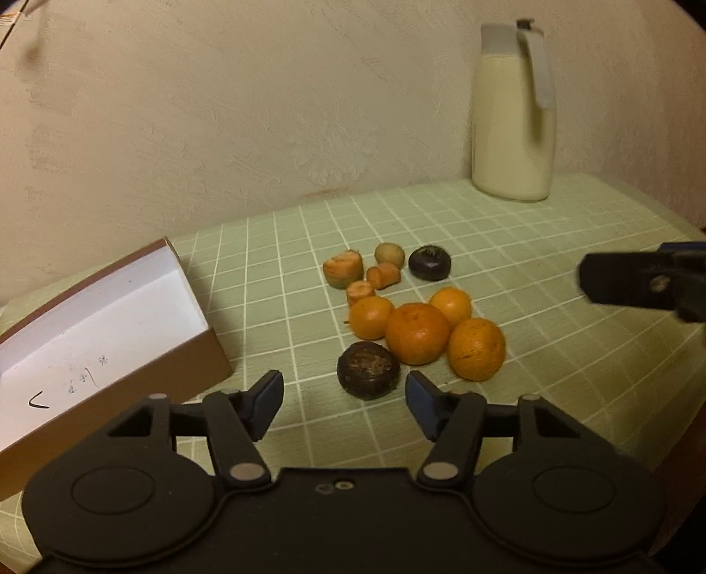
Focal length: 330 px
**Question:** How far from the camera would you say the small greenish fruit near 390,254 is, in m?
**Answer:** 0.298 meters

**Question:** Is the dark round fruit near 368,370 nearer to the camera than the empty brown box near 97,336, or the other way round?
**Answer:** The dark round fruit

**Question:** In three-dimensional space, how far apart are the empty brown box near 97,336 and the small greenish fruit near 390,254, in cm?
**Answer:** 31.9 centimeters

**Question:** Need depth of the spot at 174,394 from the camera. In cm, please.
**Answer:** 20.3 centimeters

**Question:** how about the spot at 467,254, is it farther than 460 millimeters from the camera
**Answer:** No

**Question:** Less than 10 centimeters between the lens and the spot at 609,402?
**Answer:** No

